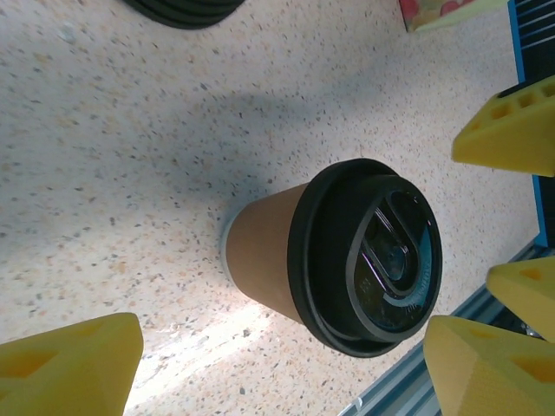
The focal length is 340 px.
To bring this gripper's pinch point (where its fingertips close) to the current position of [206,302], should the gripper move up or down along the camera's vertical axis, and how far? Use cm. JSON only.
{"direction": "down", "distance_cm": 2.3}

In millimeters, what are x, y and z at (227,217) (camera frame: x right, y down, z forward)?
(-31, 7, 213)

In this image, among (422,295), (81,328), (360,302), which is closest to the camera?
(81,328)

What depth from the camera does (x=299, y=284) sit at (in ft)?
0.413

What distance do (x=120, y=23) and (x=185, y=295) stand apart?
153 mm

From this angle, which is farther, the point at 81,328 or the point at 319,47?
the point at 319,47

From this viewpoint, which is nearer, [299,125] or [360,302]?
[360,302]

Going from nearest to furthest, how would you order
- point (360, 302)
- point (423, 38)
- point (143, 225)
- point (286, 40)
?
point (360, 302)
point (143, 225)
point (286, 40)
point (423, 38)

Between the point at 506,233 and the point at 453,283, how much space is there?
17.3 cm

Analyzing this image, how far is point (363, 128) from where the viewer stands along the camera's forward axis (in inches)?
11.81

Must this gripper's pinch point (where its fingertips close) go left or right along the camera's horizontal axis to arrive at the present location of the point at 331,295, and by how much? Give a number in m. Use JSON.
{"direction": "right", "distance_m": 0.019}

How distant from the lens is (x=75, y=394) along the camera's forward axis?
0.066 m

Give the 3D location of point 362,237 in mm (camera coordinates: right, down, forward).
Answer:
(31, 11, 124)

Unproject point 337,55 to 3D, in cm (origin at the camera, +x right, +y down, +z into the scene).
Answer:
(5.1, -12.8, 28.5)

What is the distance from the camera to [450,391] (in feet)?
0.262

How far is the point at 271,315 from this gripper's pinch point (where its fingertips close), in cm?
14.1

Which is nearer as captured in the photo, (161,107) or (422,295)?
(422,295)

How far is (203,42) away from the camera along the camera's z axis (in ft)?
0.687

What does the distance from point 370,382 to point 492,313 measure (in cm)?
24.8

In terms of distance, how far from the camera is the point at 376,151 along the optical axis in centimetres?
31.0

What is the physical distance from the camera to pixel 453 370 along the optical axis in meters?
0.078

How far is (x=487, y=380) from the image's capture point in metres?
0.066

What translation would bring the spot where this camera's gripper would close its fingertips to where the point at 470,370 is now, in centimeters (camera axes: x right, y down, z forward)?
(4.0, 0.1, -2.2)

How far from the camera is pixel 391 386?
304mm

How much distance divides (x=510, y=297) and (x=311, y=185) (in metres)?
0.088

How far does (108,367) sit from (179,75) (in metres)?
0.168
